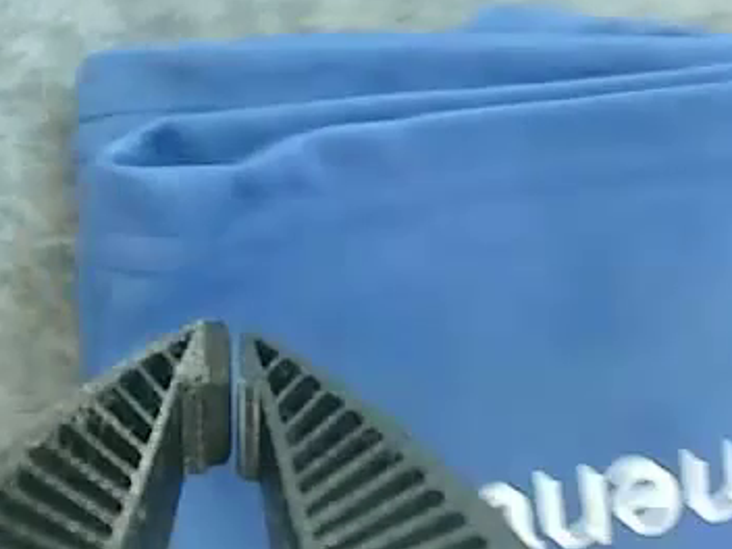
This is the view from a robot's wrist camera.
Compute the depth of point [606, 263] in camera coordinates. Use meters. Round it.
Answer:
Its depth is about 0.17 m.
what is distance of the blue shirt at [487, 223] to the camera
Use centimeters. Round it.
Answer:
Roughly 16 cm from the viewpoint.
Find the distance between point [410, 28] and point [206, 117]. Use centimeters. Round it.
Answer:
Around 5 cm, point to point.
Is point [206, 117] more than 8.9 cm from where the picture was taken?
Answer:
yes
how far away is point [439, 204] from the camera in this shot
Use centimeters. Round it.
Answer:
Somewhere near 16 cm.
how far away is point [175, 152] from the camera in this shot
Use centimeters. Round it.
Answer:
The camera is 16 cm from point [175, 152].
